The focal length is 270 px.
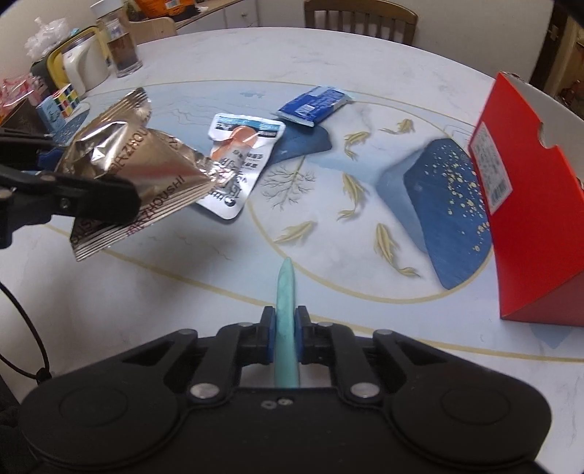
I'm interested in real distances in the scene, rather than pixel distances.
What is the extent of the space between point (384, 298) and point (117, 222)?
166 mm

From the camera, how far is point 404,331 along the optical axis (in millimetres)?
163

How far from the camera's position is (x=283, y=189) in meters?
0.224

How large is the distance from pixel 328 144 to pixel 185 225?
0.154 metres

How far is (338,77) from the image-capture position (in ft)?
1.067

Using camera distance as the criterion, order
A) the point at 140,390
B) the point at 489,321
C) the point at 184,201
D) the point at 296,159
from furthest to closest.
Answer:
the point at 296,159 → the point at 489,321 → the point at 184,201 → the point at 140,390

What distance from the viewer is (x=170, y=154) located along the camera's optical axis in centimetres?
12.9

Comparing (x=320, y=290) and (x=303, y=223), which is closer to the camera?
(x=320, y=290)

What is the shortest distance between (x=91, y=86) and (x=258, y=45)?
385 mm

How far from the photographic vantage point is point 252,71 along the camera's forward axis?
34.6cm

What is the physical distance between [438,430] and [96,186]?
140 mm

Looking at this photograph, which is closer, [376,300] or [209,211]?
[376,300]

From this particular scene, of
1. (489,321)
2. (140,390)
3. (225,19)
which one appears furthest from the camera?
(225,19)

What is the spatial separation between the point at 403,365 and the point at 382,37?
1.241 m

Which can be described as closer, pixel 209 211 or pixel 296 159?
pixel 209 211

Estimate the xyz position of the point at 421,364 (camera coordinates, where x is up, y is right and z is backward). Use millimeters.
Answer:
(-35, 41, -70)

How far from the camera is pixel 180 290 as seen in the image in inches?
7.28

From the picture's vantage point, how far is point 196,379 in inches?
2.37

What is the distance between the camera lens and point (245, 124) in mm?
244

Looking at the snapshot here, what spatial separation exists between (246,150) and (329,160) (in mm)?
77

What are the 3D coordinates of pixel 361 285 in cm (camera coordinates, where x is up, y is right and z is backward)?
(-2.5, 5.1, -18.0)

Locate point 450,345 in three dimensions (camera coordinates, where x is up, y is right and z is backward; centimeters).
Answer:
(-6.7, 11.3, -15.4)

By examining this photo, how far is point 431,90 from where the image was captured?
0.314 m
